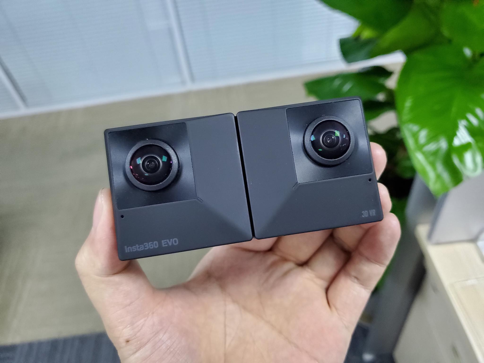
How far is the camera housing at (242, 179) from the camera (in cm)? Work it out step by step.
Endpoints: (111, 195), (371, 158)
Actual size ≈ 10.6 cm
Size in pixels = sqrt((371 - 111)^2 + (195 - 158)^2) = 263 px
Focal length ≈ 360 px
Depth = focal length * actual size / size in pixels = 360 * 10.6 / 263 = 14.5 cm
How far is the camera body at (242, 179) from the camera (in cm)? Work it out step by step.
Endpoints: (111, 195), (371, 158)
Actual size ≈ 10.6 cm
Size in pixels = sqrt((371 - 111)^2 + (195 - 158)^2) = 263 px
Depth = focal length * actual size / size in pixels = 360 * 10.6 / 263 = 14.5 cm
